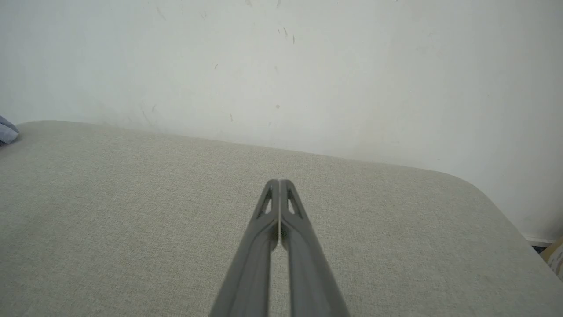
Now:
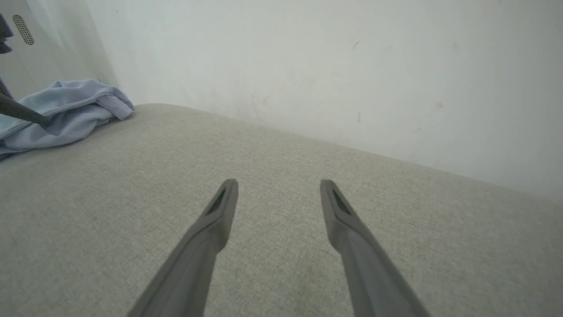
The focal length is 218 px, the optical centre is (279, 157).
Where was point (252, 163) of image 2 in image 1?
[143, 162]
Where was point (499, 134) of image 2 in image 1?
[311, 121]
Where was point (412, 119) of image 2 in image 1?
[264, 116]
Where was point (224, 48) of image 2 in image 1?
[106, 64]
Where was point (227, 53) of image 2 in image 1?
[109, 69]
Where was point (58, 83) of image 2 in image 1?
out of view
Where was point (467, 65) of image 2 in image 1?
[285, 81]
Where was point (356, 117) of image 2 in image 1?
[229, 118]
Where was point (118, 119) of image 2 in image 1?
[6, 143]
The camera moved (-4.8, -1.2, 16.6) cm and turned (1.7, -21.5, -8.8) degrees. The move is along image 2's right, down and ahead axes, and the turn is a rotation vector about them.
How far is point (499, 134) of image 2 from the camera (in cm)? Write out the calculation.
In image 1: (311, 121)
Lens distortion: too large to triangulate
Depth ≈ 32.0 cm
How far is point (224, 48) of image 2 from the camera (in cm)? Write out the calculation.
In image 1: (106, 64)
Lens distortion: too large to triangulate
Depth ≈ 52.5 cm
